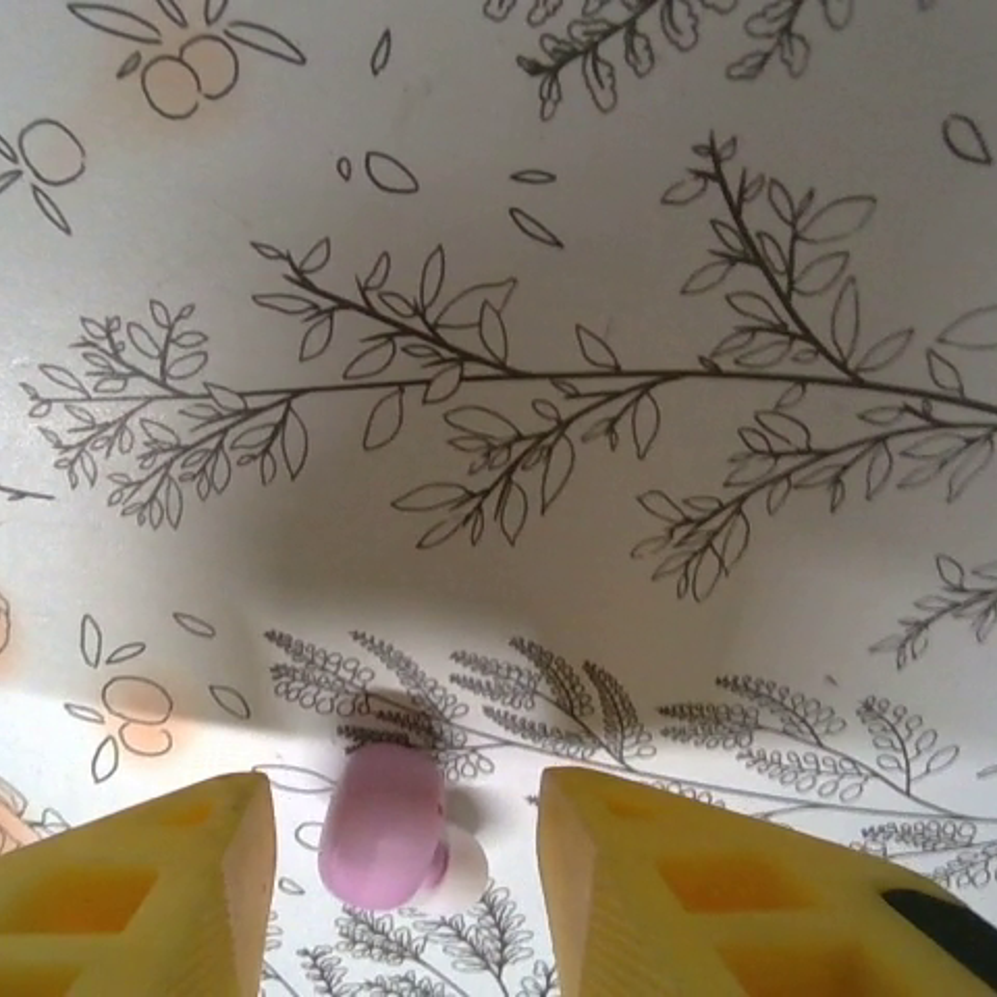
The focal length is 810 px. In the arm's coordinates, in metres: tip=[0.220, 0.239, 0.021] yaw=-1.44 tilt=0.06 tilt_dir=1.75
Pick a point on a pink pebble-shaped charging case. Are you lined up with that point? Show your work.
Pink pebble-shaped charging case: pixel (387, 852)
Going straight down, the gripper lands at: (408, 777)
Offset right in the picture ~ -0.002 m
Offset up in the picture ~ -0.007 m
Picture right, in the arm's axes = (cos(yaw), sin(yaw)) = (cos(-1.44), sin(-1.44)) = (0.130, -0.991)
Picture up, in the arm's axes = (-sin(yaw), cos(yaw)) = (0.991, 0.130)
Move = offset right * picture right + offset up * picture up = -0.002 * (0.130, -0.991) + (-0.007) * (0.991, 0.130) = (-0.007, 0.001) m
Goal = tip + move = (0.220, 0.239) + (-0.007, 0.001) = (0.213, 0.240) m
Length of the move = sqrt((-0.007)**2 + 0.001**2) = 0.007 m
Lined up (within 0.02 m)? 0.007 < 0.02, so yes
